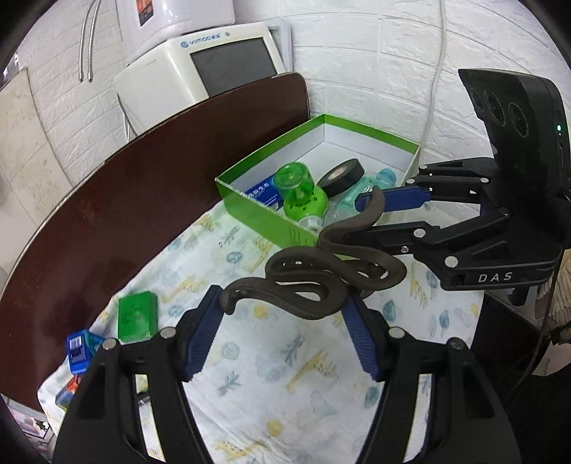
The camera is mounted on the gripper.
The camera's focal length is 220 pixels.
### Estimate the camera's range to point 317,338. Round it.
20 centimetres

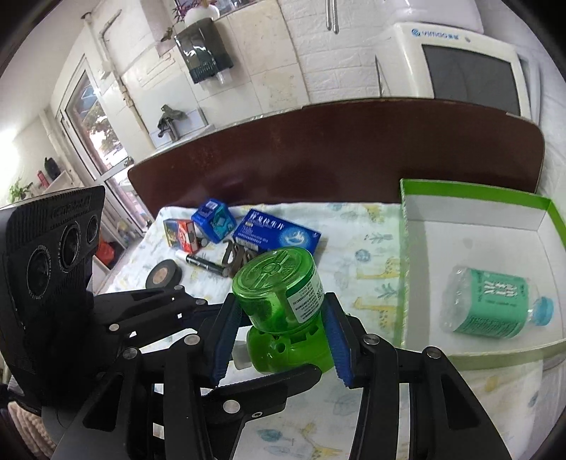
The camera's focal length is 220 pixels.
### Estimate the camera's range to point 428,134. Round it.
19 centimetres

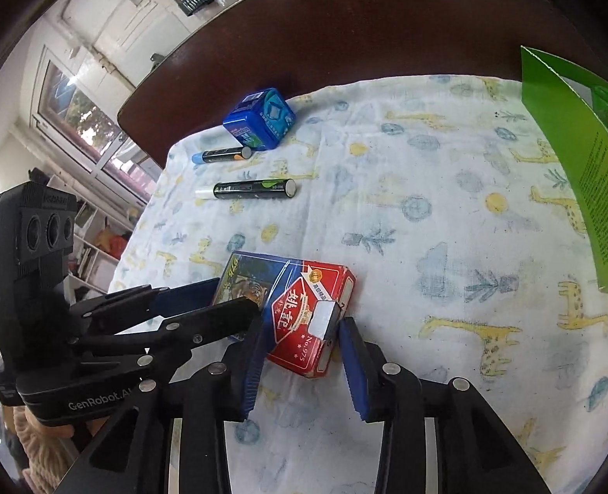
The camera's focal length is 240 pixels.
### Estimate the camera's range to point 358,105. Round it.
22 centimetres

